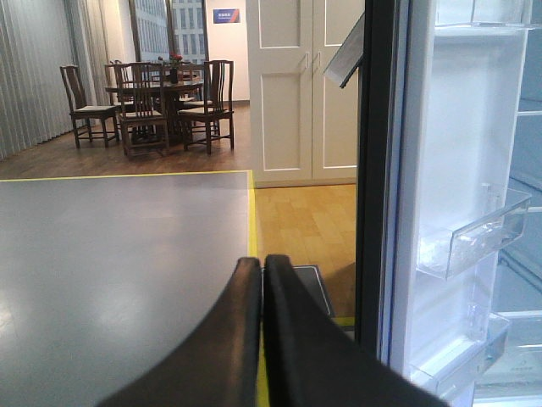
Prompt: Measured from the camera, is the point at 56,236 farther than the point at 260,99? Return JSON.
Response: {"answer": false}

Prompt: How do the point at 437,296 and the point at 277,339 compare, which is closer to the camera? Return JSON.
Response: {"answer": "point at 277,339"}

Prompt: Compute the depth of the point at 308,16 in camera coordinates. Report lengths in m. Return JSON.
Response: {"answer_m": 2.99}

Prompt: Which one's further back, the point at 63,363 or the point at 168,380? Return JSON.
Response: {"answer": "point at 63,363"}

Prompt: What's the distance between the point at 63,363 and the point at 168,380? Report lengths in m. Return JSON.
Response: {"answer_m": 1.74}

Prompt: In three-dimensional space, how far apart are the point at 260,99 and the point at 56,236? Report lengths in m. Return JSON.
Response: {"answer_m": 1.73}

